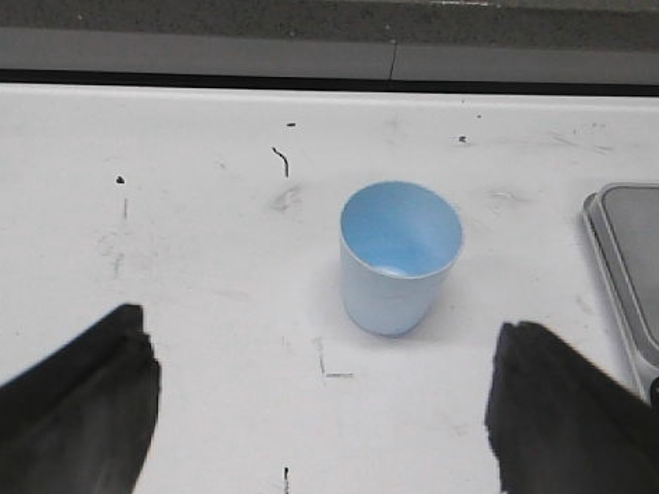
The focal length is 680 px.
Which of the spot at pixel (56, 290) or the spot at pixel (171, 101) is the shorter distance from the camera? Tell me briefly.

The nearer one is the spot at pixel (56, 290).

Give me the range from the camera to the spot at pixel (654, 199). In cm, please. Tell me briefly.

It's about 49.6 cm away.

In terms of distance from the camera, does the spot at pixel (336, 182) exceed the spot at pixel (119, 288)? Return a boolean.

True

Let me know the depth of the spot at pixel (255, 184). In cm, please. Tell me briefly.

Depth: 53.4 cm.

